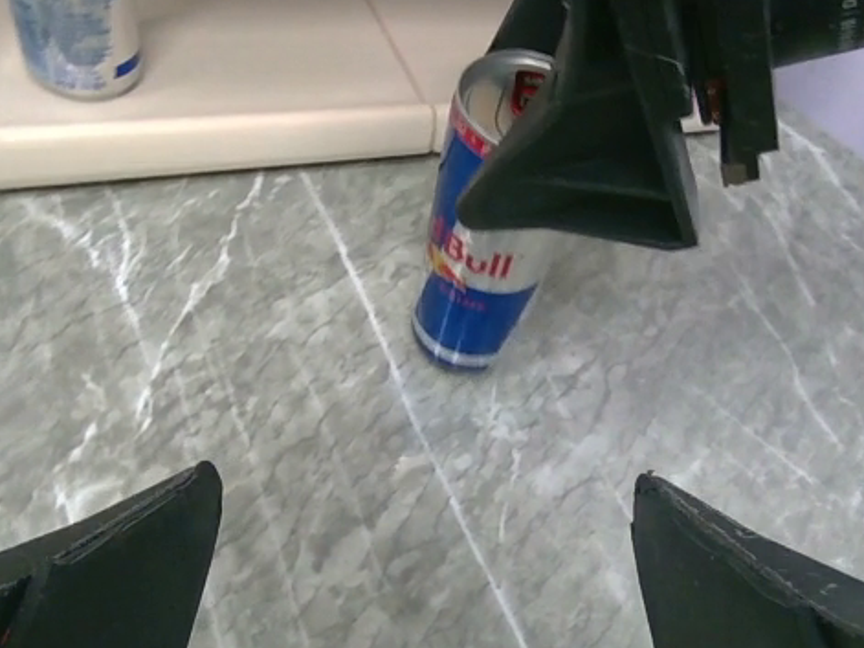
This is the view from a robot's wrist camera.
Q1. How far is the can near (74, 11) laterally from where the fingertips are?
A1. 16.4 cm left, more or less.

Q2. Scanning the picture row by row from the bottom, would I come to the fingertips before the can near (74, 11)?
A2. Yes.

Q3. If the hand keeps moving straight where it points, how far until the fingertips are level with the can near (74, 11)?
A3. I'd say 24.8 cm.

